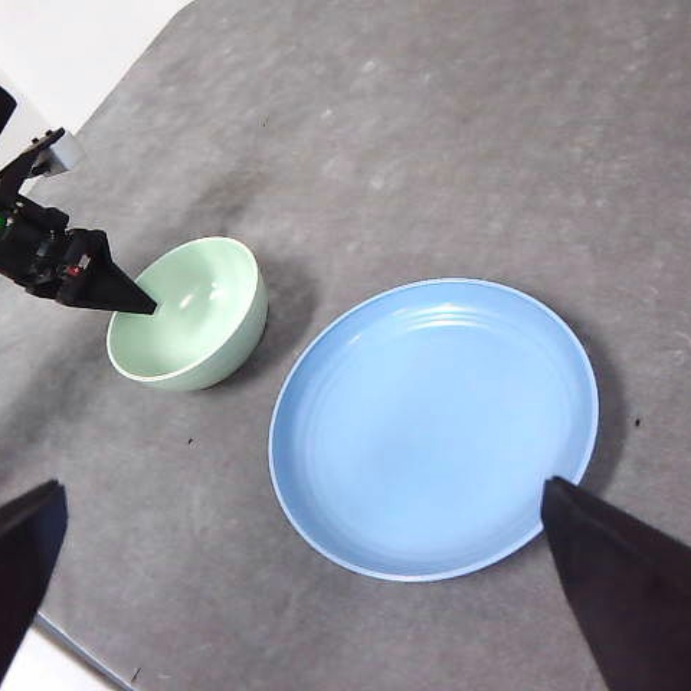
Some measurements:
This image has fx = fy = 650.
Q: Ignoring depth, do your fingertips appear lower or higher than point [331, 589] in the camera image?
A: In the camera image, the fingertips appear higher than point [331, 589].
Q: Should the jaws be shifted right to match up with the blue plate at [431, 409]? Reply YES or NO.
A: YES
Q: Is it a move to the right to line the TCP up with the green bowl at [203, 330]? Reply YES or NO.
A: NO
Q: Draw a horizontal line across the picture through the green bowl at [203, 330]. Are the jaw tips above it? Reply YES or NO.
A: NO.
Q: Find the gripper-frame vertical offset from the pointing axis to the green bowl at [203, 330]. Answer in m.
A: It's 0.113 m down.
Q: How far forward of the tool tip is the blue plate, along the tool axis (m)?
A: Still 0.258 m.
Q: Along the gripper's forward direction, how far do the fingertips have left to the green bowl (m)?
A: 0.404 m ahead.
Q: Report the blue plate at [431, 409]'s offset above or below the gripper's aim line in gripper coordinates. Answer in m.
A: Move 0.113 m down.
